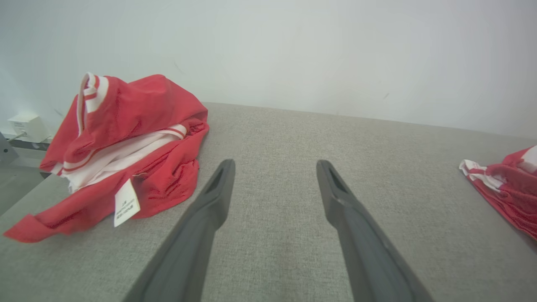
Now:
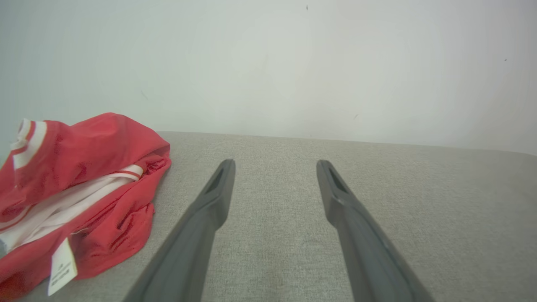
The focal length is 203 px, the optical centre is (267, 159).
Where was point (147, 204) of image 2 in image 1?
[193, 160]
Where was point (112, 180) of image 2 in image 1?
[162, 136]
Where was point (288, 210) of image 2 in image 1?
hidden
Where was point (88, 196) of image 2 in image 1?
[141, 148]
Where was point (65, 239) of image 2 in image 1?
[128, 180]
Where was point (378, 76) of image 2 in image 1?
[415, 54]
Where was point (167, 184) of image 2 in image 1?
[206, 146]
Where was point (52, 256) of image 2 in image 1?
[115, 195]
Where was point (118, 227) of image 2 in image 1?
[173, 174]
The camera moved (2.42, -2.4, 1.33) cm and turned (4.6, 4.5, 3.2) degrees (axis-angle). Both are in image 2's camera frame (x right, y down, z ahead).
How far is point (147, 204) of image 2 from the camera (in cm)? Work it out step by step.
Match in image 1: (193, 160)
Lens distortion: small
With the camera's turn undone = (193, 160) rotated by (-4.6, -4.5, -3.2) degrees = (175, 181)
Disparity in x = 175 - 147 = 28 px
Pixels from centre = 175 - 267 = -92 px
Depth = (focal length * move right - pixels from centre * move ahead) / disparity = (203 * 2.42 - (-92) * 1.33) / 28 = (491.26 - (-122.36)) / 28 = 613.62 / 28 = 21.9 cm
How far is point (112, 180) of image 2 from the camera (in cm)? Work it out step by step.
Match in image 1: (162, 136)
Lens distortion: small
With the camera's turn undone = (162, 136) rotated by (-4.6, -4.5, -3.2) degrees = (141, 158)
Disparity in x = 141 - 112 = 29 px
Pixels from centre = 141 - 267 = -126 px
Depth = (focal length * move right - pixels from centre * move ahead) / disparity = (203 * 2.42 - (-126) * 1.33) / 29 = (491.26 - (-167.58)) / 29 = 658.84 / 29 = 22.7 cm
